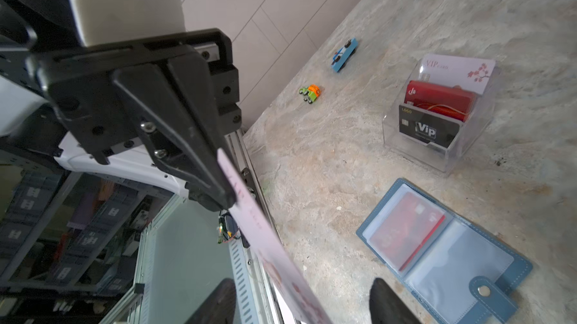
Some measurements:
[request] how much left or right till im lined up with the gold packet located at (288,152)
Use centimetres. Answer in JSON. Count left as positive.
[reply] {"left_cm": null}
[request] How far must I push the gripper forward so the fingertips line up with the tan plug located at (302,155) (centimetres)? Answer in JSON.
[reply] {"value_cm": null}
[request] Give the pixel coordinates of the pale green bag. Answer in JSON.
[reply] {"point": null}
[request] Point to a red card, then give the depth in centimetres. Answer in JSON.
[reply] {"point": [404, 230], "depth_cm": 28.8}
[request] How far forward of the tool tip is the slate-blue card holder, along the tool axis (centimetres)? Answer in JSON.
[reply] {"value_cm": 11.7}
